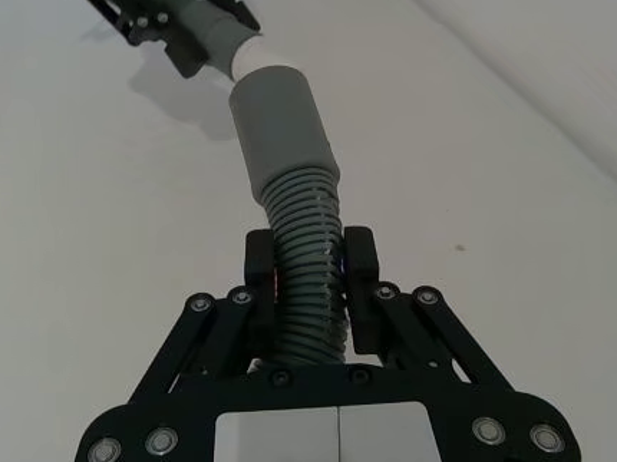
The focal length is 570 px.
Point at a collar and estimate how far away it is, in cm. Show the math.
Pixel: (281, 134)
Edges: (240, 143), (319, 116)
Size in pixels = sqrt((319 - 240)^2 + (143 - 116)^2) = 83 px
Actual size ≈ 2.7 cm
Depth = focal length * actual size / size in pixels = 570 * 2.7 / 83 = 18.5 cm
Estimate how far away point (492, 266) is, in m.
0.322
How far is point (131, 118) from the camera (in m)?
0.368
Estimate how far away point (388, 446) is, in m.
0.104
